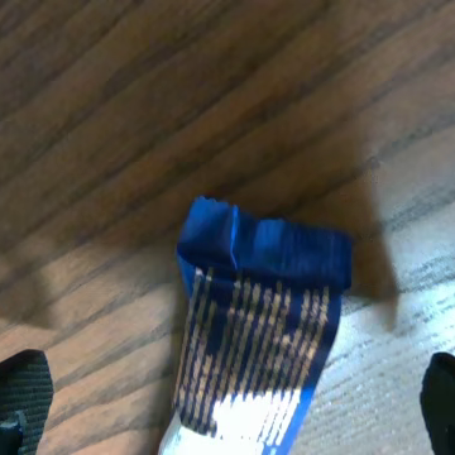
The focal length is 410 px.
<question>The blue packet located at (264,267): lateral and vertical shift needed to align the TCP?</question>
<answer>right 0.01 meters and up 0.03 meters</answer>
